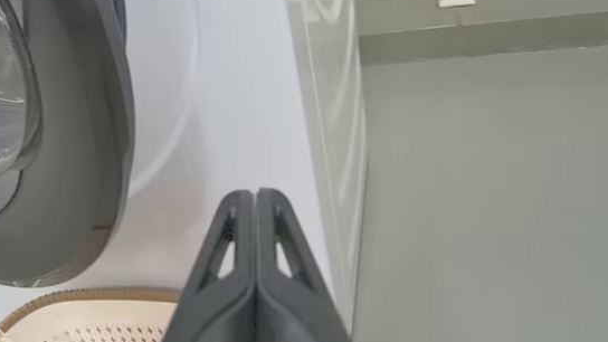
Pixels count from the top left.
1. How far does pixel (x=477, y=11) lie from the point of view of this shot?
1.239 metres or so.
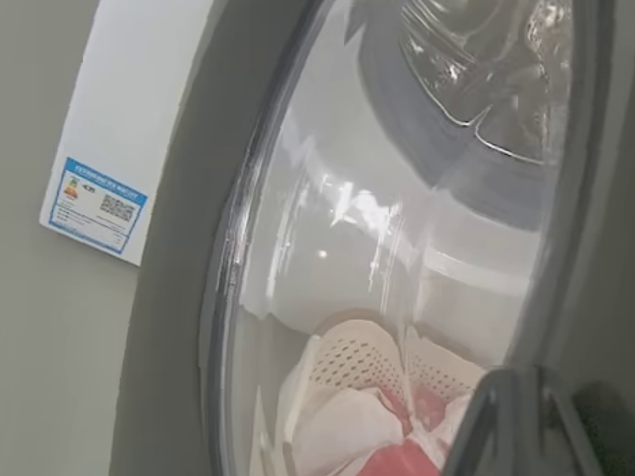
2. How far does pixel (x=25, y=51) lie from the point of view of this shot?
0.837 metres or so.
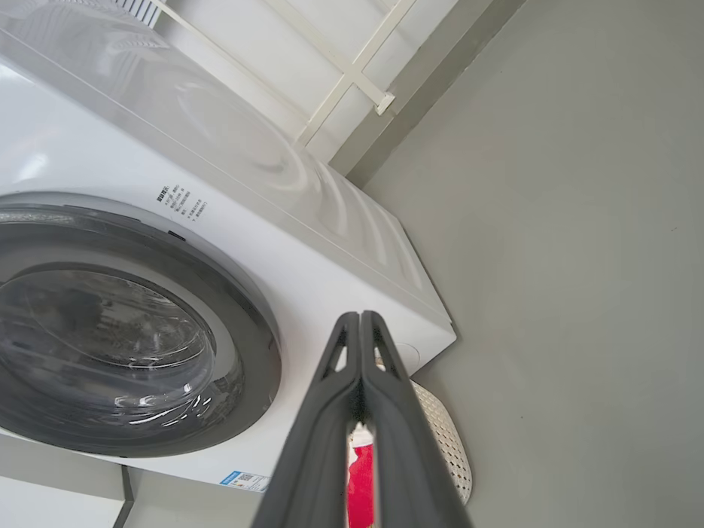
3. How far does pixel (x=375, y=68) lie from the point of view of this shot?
1.383 metres or so.
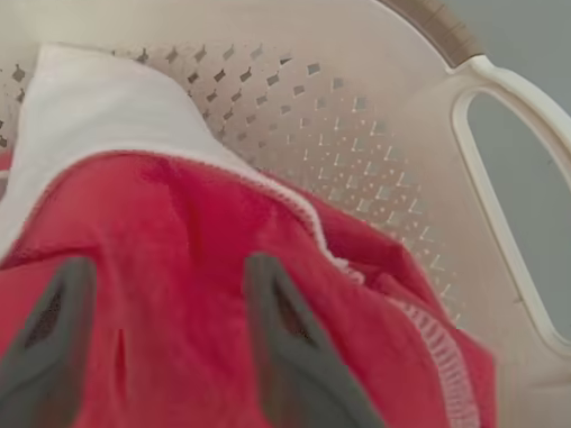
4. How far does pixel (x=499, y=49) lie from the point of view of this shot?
0.461 metres or so.
